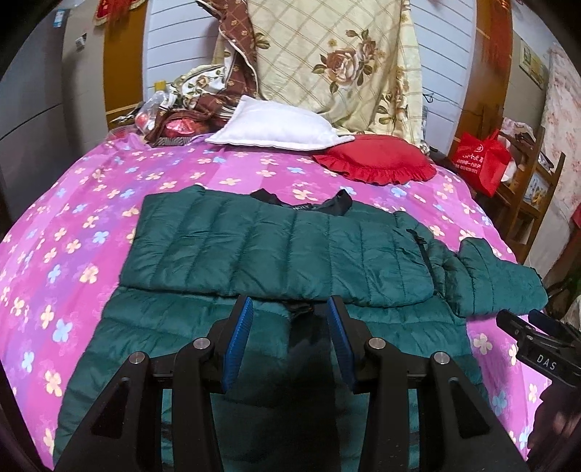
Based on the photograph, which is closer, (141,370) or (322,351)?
(141,370)

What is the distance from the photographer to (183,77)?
26.98 inches

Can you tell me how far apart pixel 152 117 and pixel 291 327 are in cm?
97.6

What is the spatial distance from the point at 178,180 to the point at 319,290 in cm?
41.6

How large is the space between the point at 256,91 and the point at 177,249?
2.745ft

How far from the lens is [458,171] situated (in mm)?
906

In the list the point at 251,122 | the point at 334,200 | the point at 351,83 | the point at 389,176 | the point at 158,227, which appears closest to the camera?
the point at 158,227

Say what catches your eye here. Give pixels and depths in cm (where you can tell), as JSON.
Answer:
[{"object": "dark green quilted jacket", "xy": [276, 250], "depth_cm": 24.1}, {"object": "cream rose quilt", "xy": [326, 61], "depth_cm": 67.3}, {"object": "white pillow", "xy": [276, 127], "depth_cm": 60.0}, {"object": "pink flowered sheet", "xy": [72, 225]}]

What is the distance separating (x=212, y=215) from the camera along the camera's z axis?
278mm

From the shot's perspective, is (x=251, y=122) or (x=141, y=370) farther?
(x=251, y=122)

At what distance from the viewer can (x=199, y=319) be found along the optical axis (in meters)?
0.196

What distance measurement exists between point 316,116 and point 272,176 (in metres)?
0.382

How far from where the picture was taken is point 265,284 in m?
0.213

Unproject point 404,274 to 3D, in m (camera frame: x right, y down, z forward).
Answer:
(0.142, 0.039, 0.252)

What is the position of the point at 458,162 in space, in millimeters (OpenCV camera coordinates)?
(923, -445, 912)

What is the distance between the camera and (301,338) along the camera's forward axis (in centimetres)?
19.5

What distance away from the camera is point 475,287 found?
0.736 feet

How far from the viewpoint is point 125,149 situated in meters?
0.622
